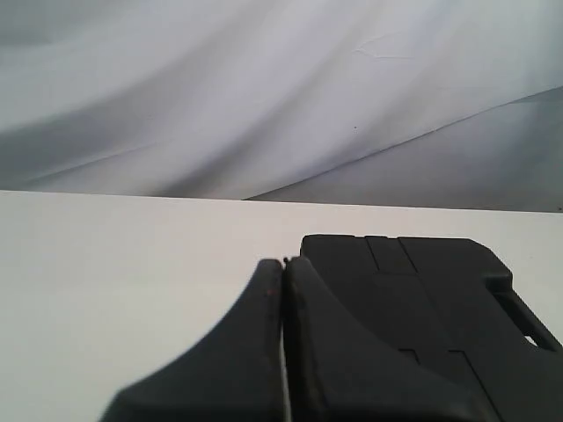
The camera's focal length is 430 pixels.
### Determine the vertical component, in the gripper camera image, of the case near (x=422, y=308)'s offset from the gripper's pointing line. (Unit: centimetres) Count up as positive.
-14.8

### find the forward offset of the case near (x=422, y=308) from the fingertips along the gripper's axis
(Unit: centimetres)
20.7

### How far left or right of the fingertips is the case near (x=422, y=308), in centimetres? Positive means left.
-11.8

